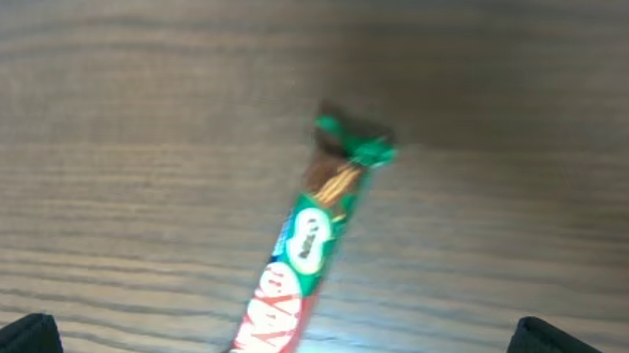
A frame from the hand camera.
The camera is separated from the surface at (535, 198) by 0.218 meters.
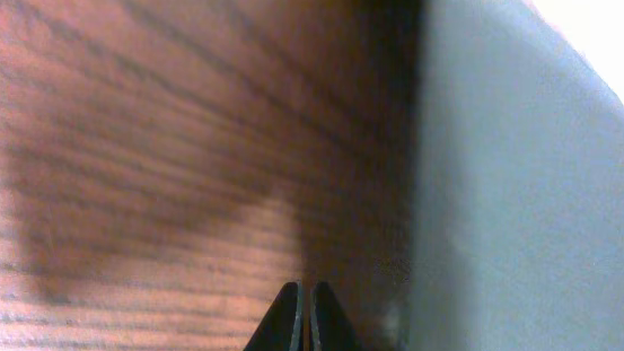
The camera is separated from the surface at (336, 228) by 0.145 meters.
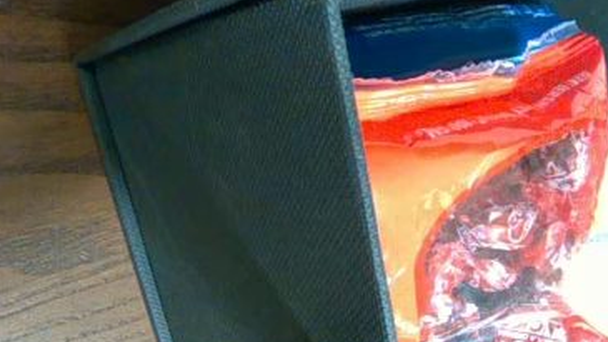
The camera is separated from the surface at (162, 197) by 0.119 meters.
